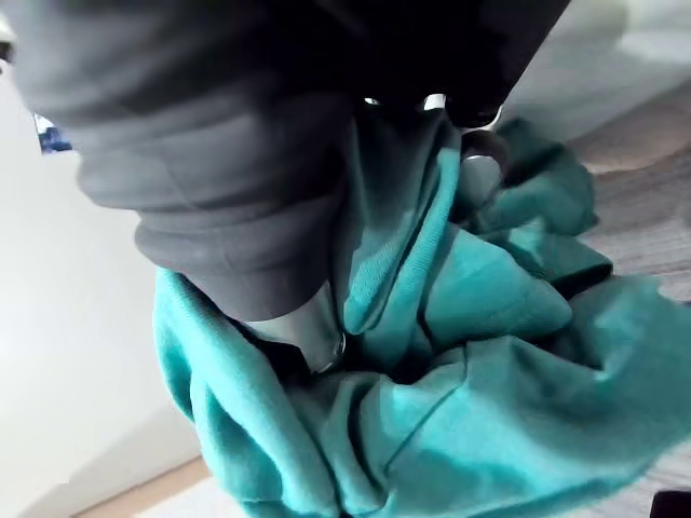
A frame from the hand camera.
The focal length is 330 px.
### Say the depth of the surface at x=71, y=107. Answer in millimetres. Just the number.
46

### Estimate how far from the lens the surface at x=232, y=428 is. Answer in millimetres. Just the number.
78

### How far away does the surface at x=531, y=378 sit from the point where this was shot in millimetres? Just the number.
80

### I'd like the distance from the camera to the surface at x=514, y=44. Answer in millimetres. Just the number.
74

